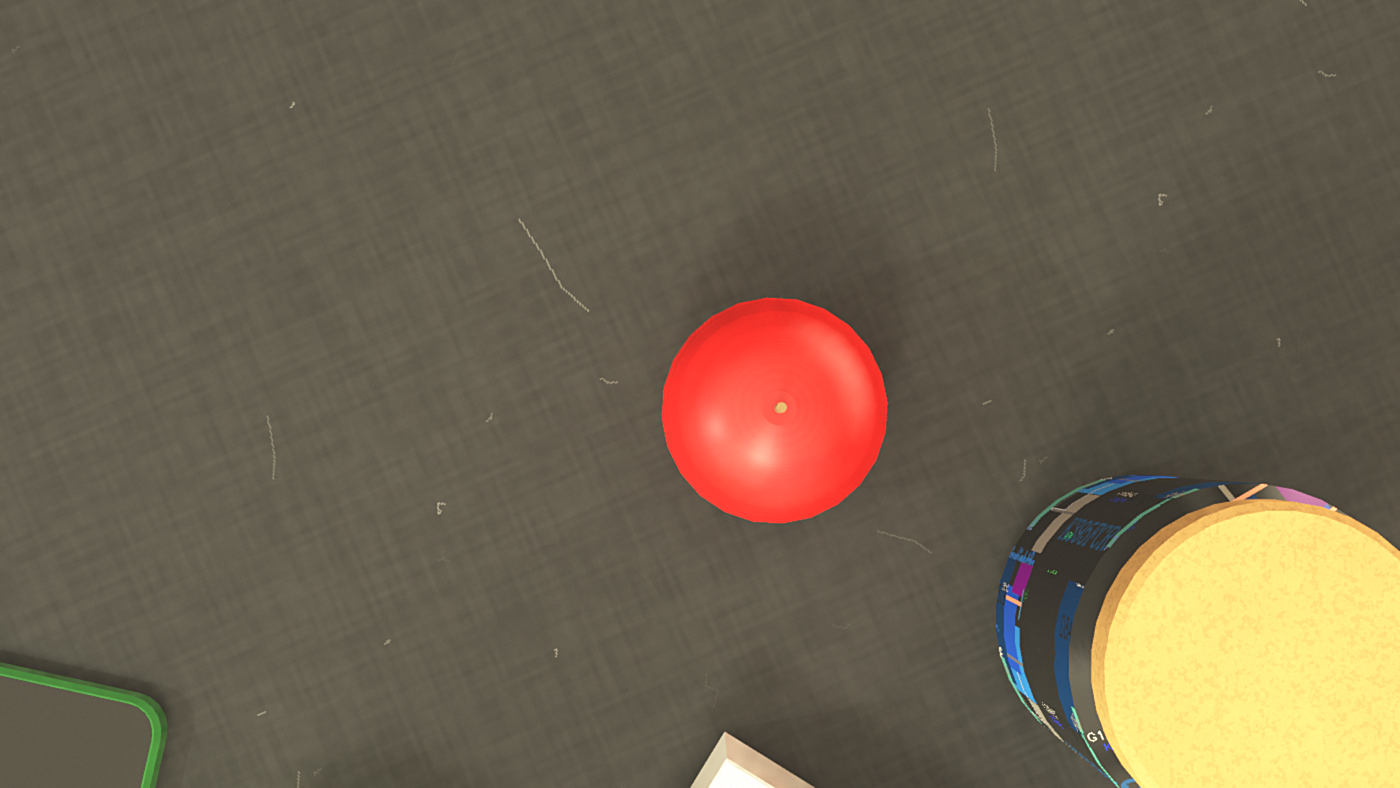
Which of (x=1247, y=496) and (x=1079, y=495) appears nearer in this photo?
(x=1247, y=496)

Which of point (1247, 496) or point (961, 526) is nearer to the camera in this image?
point (1247, 496)

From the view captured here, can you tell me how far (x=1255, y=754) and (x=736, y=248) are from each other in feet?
0.643

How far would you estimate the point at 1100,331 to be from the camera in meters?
0.430

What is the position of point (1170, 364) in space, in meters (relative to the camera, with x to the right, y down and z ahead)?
(0.135, -0.008, 0.430)

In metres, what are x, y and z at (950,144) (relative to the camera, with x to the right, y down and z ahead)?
(0.072, -0.072, 0.432)

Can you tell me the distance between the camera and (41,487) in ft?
1.408

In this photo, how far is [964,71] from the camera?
1.419ft

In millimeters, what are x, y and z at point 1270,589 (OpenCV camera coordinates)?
(122, 42, 319)

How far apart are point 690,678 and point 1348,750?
178 millimetres

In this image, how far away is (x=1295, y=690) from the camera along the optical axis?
1.044ft

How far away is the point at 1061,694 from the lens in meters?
0.349

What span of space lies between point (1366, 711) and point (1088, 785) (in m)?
0.121

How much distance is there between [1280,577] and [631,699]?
18.6cm

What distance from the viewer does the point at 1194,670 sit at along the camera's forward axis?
31.8 cm

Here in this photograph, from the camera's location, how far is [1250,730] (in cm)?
31.8

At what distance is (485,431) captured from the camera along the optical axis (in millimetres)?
429

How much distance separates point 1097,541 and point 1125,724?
0.049m

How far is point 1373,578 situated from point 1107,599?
55 millimetres

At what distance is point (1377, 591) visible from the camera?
319 mm
